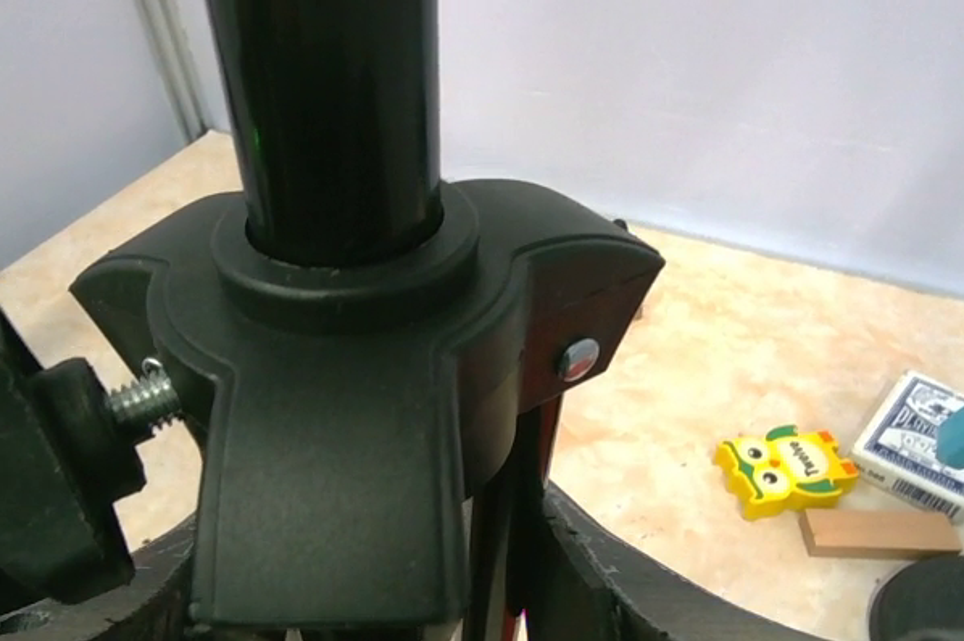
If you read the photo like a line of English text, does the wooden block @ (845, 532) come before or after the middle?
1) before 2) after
2
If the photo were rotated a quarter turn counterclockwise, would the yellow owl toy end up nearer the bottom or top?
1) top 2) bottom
1
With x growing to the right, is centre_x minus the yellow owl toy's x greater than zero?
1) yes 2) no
2
